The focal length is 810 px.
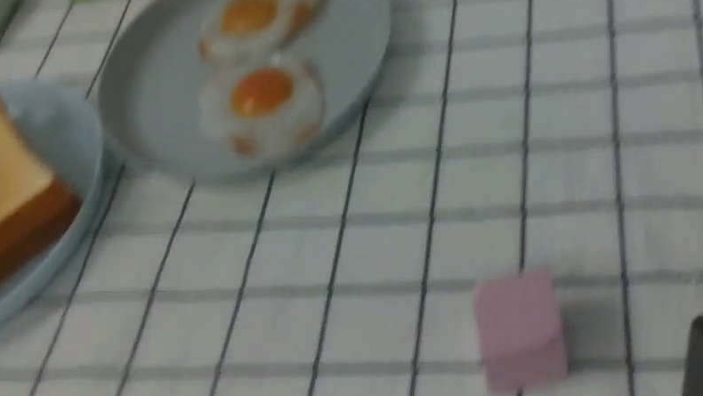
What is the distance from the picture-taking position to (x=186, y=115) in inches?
19.91

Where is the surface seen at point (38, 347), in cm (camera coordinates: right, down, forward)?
(-16.0, 7.7, 43.7)

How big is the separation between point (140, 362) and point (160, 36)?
236 mm

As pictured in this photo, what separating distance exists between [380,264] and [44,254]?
0.195 metres

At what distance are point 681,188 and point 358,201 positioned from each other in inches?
6.57

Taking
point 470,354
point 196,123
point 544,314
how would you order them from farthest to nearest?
point 196,123, point 470,354, point 544,314

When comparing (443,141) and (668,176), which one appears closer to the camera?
(668,176)

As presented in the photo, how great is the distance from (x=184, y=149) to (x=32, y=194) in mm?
88

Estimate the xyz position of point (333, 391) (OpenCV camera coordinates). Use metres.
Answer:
(-0.008, 0.089, 0.376)

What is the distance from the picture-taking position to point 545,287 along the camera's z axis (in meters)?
0.336

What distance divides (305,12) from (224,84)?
7.2 centimetres

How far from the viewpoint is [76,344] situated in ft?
1.413

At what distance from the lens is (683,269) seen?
14.26 inches

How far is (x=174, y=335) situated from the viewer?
16.45 inches

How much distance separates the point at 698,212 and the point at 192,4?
359mm

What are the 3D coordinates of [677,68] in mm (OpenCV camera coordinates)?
(180, -71, 432)

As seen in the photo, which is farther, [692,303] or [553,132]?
[553,132]

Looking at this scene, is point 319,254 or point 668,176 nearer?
point 668,176

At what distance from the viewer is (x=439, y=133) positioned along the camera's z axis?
0.451 m

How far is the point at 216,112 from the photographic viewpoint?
497 millimetres

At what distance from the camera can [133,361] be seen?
415 mm

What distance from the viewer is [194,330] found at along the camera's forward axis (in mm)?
417

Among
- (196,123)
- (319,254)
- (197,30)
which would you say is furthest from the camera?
(197,30)
